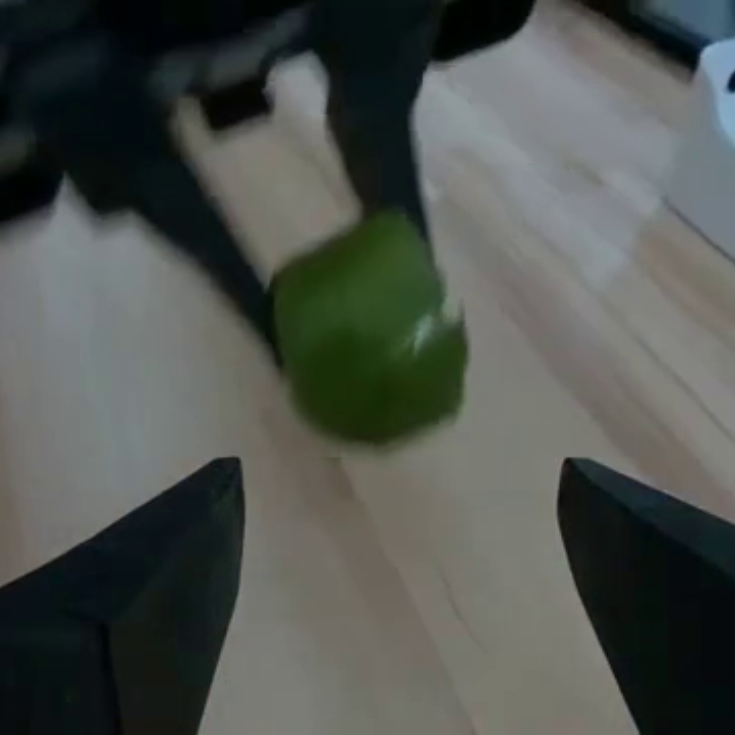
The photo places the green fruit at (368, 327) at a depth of 0.13 m.
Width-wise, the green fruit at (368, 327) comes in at 0.04 m.
